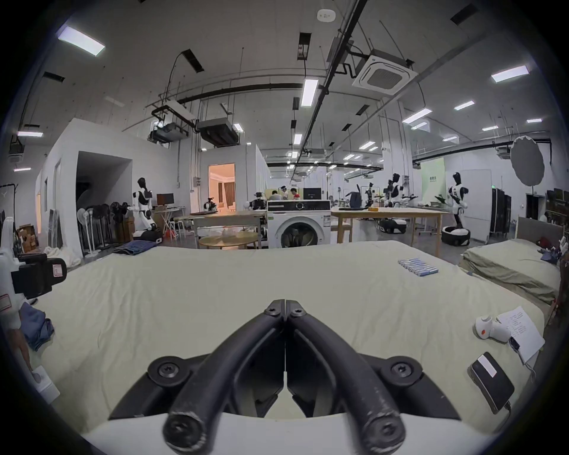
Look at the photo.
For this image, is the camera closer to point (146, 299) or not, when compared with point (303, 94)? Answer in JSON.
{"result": true}

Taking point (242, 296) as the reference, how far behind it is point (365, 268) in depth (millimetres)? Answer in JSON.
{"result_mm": 163}

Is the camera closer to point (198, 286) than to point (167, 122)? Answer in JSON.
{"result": true}

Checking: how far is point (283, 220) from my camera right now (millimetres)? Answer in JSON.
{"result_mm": 1535}

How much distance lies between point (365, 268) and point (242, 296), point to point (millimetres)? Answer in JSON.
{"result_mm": 512}

